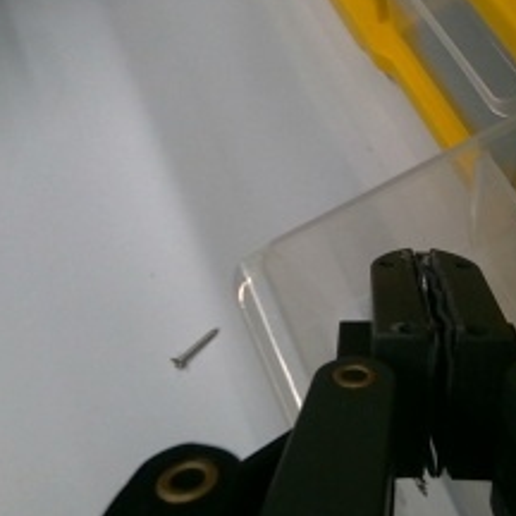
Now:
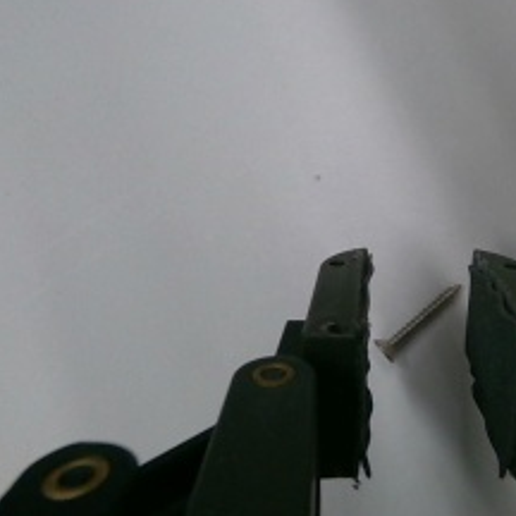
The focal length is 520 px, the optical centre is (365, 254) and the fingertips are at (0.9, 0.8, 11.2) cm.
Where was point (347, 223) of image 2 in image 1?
[167, 300]
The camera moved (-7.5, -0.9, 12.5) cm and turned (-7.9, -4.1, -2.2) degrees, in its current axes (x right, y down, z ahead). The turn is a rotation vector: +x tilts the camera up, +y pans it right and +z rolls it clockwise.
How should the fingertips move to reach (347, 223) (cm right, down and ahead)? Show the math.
Match in image 1: (167, 300)
Lens distortion: small
Corrected for the turn = (167, 300) rotated by (7.9, 4.1, 2.2) degrees = (209, 221)
Parallax in x = 209 - 347 = -138 px
Pixels from centre = 209 - 365 = -156 px
Depth = (focal length * move right - pixels from centre * move ahead) / parallax = (520 * (-7.5) - (-156) * 12.5) / (-138) = (-3900 - (-1950)) / (-138) = -1950 / (-138) = 14.1 cm
Right of the camera = (x - centre x) * depth / focal length = (347 - 365) * 14.1 / 520 = -0.5 cm
Down from the camera = (y - centre y) * depth / focal length = (223 - 254) * 14.1 / 520 = -0.8 cm
From the fingertips = (right, down, depth) - fingertips = (-0.5, -0.8, 14.1) - (0.9, 0.8, 11.2) = (-1.4, -1.6, 2.9) cm
Between the fingers? no
